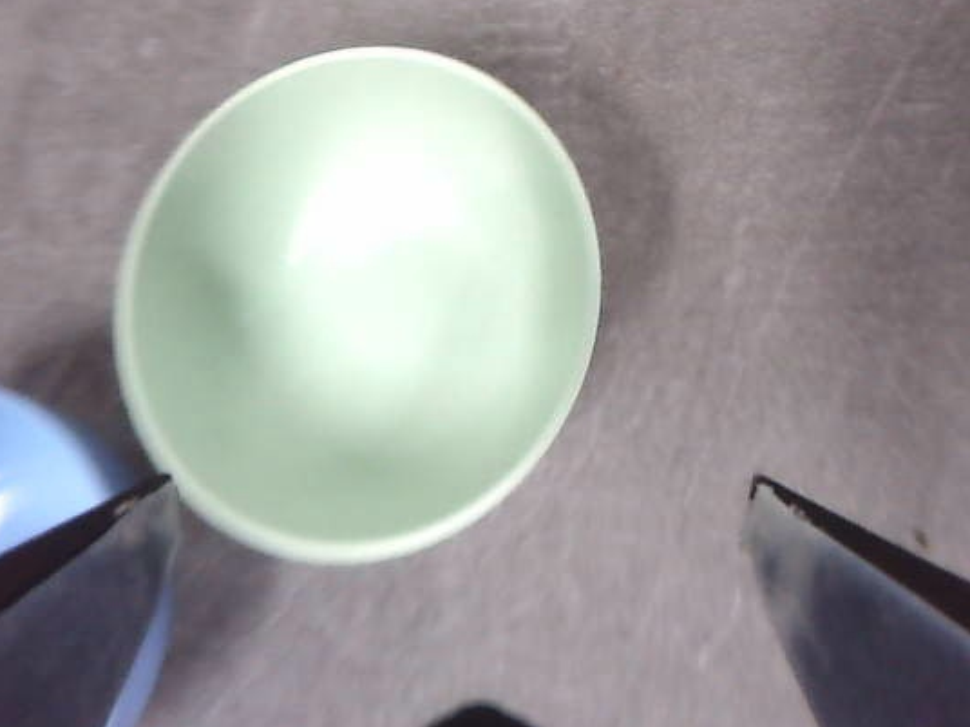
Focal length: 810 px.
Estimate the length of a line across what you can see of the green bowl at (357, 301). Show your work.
Real span ≈ 12.8 cm
Edges: (189, 136), (526, 472)
Span in the image = √((526 - 189)² + (472 - 136)²) = 476 px
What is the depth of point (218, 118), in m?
0.223
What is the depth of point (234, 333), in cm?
25.3
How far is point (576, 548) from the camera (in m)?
0.246
